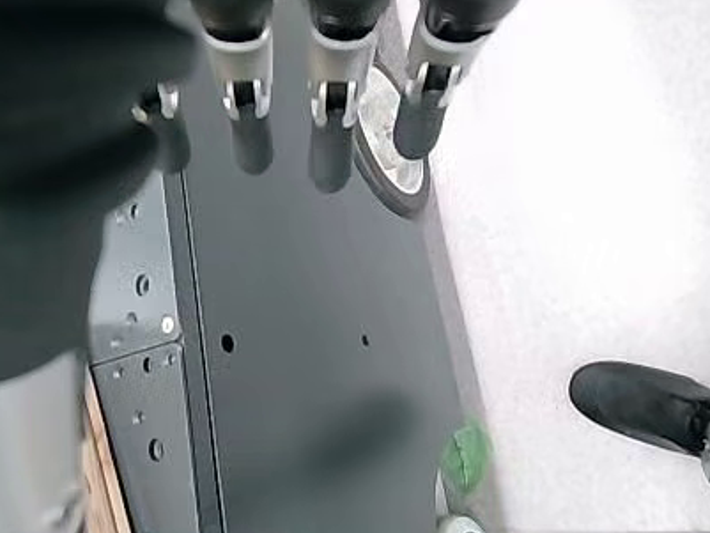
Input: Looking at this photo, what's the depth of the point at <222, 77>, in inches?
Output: 5.9 inches
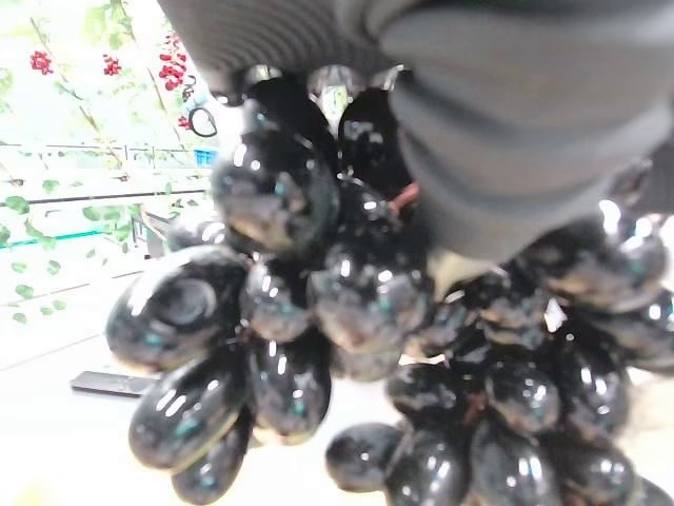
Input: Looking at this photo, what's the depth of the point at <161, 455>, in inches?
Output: 2.6 inches
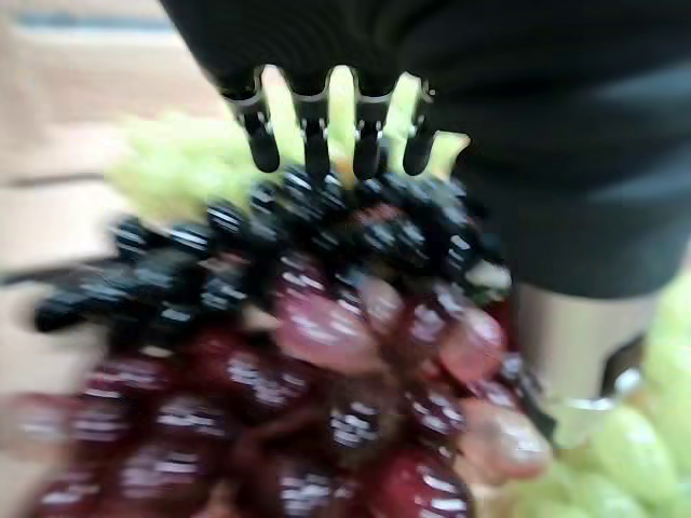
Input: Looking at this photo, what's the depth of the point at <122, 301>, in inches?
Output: 5.4 inches
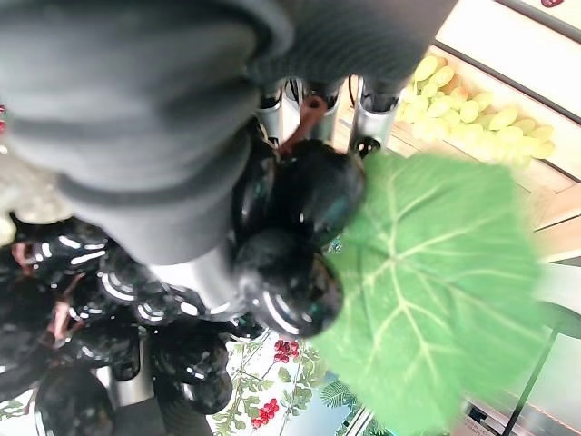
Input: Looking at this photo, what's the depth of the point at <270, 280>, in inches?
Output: 3.0 inches
